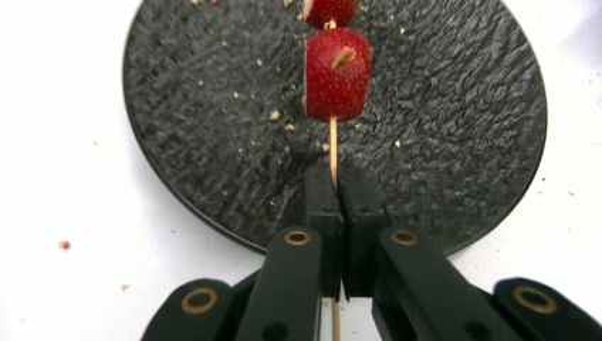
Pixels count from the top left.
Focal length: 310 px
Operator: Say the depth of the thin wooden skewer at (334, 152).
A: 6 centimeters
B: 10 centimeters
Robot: B: 10 centimeters
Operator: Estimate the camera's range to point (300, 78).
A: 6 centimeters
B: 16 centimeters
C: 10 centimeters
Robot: B: 16 centimeters
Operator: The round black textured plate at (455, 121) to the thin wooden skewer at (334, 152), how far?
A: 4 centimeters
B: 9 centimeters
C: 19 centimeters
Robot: B: 9 centimeters
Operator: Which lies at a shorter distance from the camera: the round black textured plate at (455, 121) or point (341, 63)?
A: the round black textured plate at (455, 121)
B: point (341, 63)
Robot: B: point (341, 63)
